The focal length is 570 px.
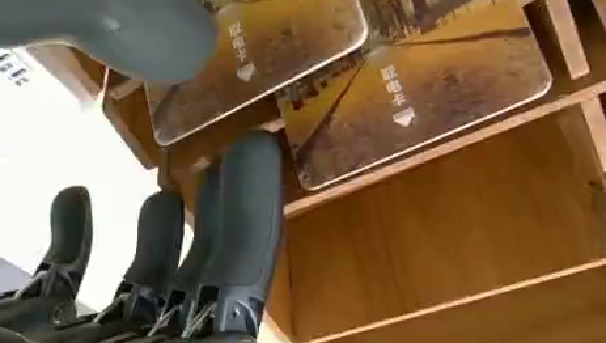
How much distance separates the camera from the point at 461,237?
0.184 m

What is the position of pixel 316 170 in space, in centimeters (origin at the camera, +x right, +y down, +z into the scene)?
(0.2, 0.0, 13.8)

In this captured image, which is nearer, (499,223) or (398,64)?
(398,64)

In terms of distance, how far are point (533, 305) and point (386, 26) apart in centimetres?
10.8

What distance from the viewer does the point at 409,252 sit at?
190mm

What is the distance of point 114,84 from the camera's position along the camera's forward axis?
5.82 inches

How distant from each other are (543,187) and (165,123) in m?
0.113

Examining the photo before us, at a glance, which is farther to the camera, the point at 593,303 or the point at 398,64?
the point at 593,303

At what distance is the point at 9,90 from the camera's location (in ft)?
0.668

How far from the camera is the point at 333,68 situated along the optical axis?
0.459 feet

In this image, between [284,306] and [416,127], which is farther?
[284,306]

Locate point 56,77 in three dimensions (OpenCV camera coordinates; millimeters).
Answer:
(-92, -35, 203)

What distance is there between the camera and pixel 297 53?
0.125m

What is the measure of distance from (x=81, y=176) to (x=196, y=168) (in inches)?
5.36

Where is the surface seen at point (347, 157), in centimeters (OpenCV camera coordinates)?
(1.0, -0.3, 13.6)

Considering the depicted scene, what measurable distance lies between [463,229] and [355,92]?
0.071 meters

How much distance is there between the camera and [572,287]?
0.621 feet

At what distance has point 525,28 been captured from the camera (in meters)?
0.124

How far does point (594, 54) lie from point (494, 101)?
2.9 centimetres

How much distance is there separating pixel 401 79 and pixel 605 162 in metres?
0.054

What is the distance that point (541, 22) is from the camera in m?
0.139
